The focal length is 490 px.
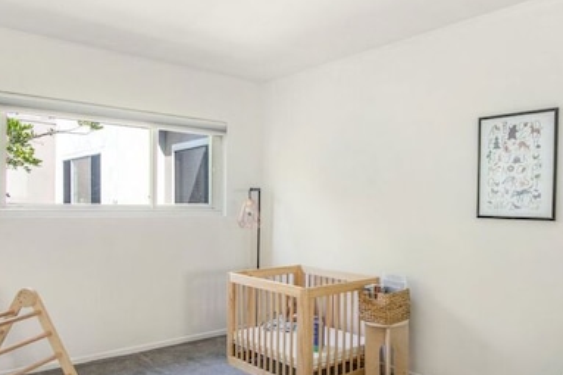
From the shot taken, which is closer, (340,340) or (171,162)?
(340,340)

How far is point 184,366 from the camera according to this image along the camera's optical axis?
147 inches

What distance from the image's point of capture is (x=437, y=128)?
10.7ft

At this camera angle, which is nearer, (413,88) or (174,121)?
(413,88)

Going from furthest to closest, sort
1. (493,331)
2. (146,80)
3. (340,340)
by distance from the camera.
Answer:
(146,80) → (340,340) → (493,331)

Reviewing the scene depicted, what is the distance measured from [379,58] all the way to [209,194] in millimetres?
2021

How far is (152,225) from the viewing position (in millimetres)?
4222

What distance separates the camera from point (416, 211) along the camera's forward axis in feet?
11.1

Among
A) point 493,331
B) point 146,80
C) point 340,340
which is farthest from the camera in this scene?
point 146,80

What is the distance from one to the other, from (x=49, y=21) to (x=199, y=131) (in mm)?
1475

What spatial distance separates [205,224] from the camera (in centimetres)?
450

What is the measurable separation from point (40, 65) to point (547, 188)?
3492 millimetres

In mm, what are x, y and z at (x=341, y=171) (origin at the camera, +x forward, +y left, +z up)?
(4006, -503, 132)

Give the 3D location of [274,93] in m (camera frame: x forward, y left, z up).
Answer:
(4.78, 0.06, 0.90)

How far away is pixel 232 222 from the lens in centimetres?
468

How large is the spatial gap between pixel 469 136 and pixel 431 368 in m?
1.59

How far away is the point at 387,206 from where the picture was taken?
3.60 metres

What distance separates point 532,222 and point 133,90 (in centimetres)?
316

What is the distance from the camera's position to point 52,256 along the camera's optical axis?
3.77m

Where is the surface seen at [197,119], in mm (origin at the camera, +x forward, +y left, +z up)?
(4475, 729, 598)

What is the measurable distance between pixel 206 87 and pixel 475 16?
2432mm

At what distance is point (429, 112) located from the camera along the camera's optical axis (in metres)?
3.31
